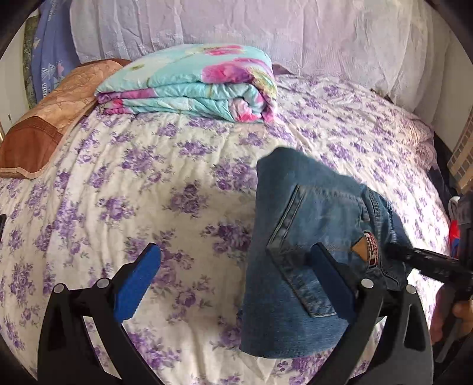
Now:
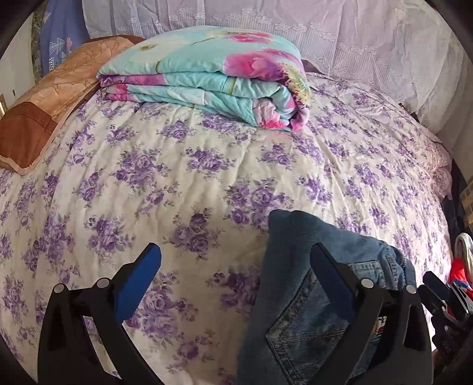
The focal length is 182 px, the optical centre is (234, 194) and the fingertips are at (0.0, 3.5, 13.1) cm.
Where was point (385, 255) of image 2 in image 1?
[368, 195]
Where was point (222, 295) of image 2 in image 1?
[214, 244]
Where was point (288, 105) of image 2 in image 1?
[258, 100]
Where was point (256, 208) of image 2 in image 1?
[237, 176]
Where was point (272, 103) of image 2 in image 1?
[244, 100]
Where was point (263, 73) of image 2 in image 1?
[233, 77]
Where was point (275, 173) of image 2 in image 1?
[251, 152]
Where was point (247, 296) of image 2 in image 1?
[235, 242]
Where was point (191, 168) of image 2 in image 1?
[182, 155]
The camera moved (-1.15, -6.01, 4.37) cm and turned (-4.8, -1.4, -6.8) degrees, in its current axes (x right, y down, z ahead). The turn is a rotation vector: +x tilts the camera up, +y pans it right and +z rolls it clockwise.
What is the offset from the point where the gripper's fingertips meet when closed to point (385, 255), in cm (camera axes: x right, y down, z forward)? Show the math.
Same point in image 1: (368, 195)
Lens distortion: too large to triangulate
Depth by eye: about 13.7 cm
Right of the camera: about 16.1 cm
Down from the camera: about 6.5 cm
Offset = (right, down, depth) - fingertips = (16.1, 6.5, 13.7) - (0.0, 3.5, 13.1) = (16.1, 3.0, 0.6) cm
Between the fingers? no
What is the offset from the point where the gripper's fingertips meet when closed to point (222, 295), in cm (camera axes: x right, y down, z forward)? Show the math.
Same point in image 1: (214, 244)
Lens distortion: too large to triangulate
Depth by eye: about 15.2 cm
Right of the camera: about -1.1 cm
Down from the camera: about 9.4 cm
Offset = (right, down, depth) - fingertips = (-1.1, 9.4, 15.2) - (0.0, 3.5, 13.1) = (-1.1, 5.9, 2.1) cm
Between the fingers? no
